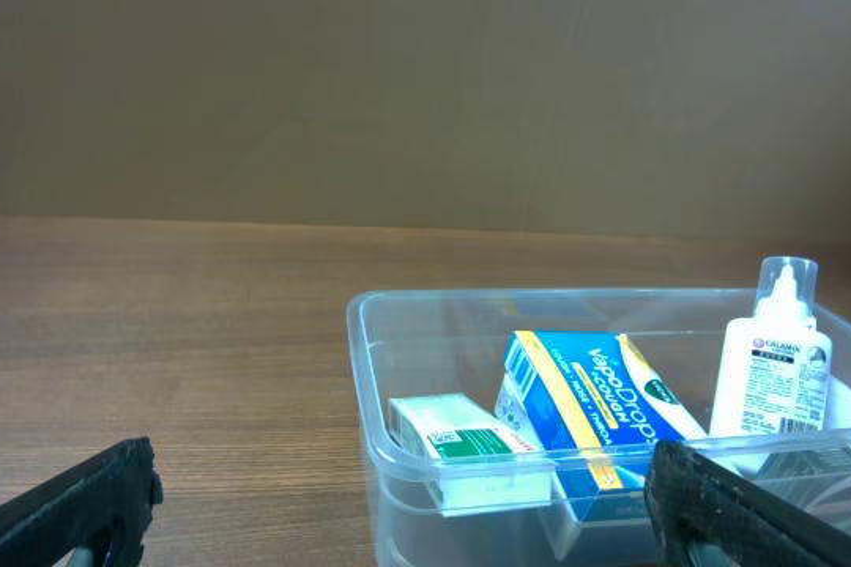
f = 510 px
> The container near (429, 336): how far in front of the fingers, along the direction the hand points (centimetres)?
19.7
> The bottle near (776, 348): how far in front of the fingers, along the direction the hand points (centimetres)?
18.9
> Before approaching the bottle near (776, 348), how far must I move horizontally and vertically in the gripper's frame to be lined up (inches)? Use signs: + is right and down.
+8.9, +3.9
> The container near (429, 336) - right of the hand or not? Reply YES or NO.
YES
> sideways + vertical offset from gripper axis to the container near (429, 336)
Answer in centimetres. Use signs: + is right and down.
+1.5, +9.4
